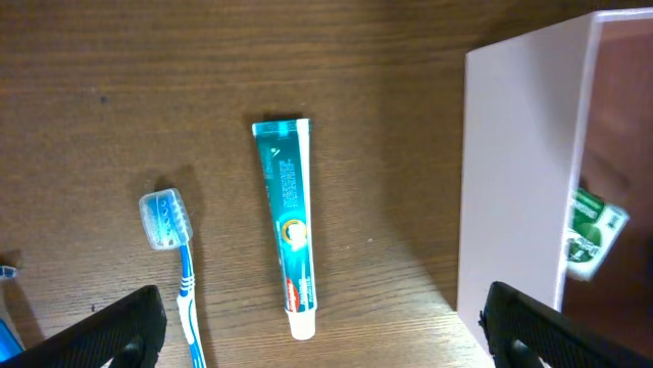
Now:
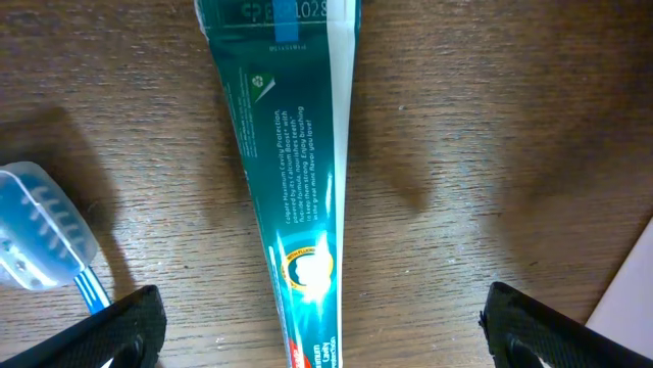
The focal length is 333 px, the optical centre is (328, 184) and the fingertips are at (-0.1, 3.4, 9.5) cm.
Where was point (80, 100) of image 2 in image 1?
[200, 162]
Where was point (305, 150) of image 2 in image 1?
[291, 175]
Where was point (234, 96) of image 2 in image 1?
[264, 155]
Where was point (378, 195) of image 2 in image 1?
[326, 202]
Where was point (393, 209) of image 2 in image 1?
[334, 209]
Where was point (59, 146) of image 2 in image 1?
[186, 182]
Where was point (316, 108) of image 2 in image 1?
[295, 159]
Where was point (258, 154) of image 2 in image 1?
[272, 177]
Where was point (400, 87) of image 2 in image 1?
[328, 152]
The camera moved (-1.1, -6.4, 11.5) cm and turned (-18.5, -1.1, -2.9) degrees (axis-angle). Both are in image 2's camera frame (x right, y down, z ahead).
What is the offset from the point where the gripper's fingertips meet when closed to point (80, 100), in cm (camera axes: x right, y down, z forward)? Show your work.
In image 1: (200, 162)
Lens distortion: small
Corrected for the turn = (200, 162) rotated by (18.5, 1.1, 2.9) degrees = (201, 41)
Disparity in x = 201 - 80 = 121 px
Pixels from centre = 201 - 328 = -127 px
Depth = (focal length · move right - pixels from centre · move ahead) / disparity = (333 · (-1.1) - (-127) · 11.5) / 121 = (-366.3 - (-1460.5)) / 121 = 1094.2 / 121 = 9.0 cm
Right of the camera = (x - centre x) · depth / focal length = (80 - 328) · 9.0 / 333 = -6.7 cm
Down from the camera = (y - centre y) · depth / focal length = (100 - 184) · 9.0 / 333 = -2.3 cm
Offset = (right, down, depth) - fingertips = (-6.7, -2.3, 9.0) - (-0.1, 3.4, 9.5) = (-6.6, -5.7, -0.5) cm
Between the fingers? no
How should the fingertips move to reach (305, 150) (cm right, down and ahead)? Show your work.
In image 1: (291, 175)
Lens distortion: small
Corrected for the turn = (291, 175) rotated by (18.5, 1.1, 2.9) degrees = (299, 61)
Disparity in y = 61 - 150 = -89 px
Pixels from centre = 61 - 184 = -123 px
Depth = (focal length · move down - pixels from centre · move ahead) / disparity = (333 · (-6.4) - (-123) · 11.5) / (-89) = (-2131.2 - (-1414.5)) / (-89) = -716.7 / (-89) = 8.1 cm
Right of the camera = (x - centre x) · depth / focal length = (305 - 328) · 8.1 / 333 = -0.6 cm
Down from the camera = (y - centre y) · depth / focal length = (150 - 184) · 8.1 / 333 = -0.8 cm
Offset = (right, down, depth) - fingertips = (-0.6, -0.8, 8.1) - (-0.1, 3.4, 9.5) = (-0.5, -4.2, -1.4) cm
Between the fingers? no
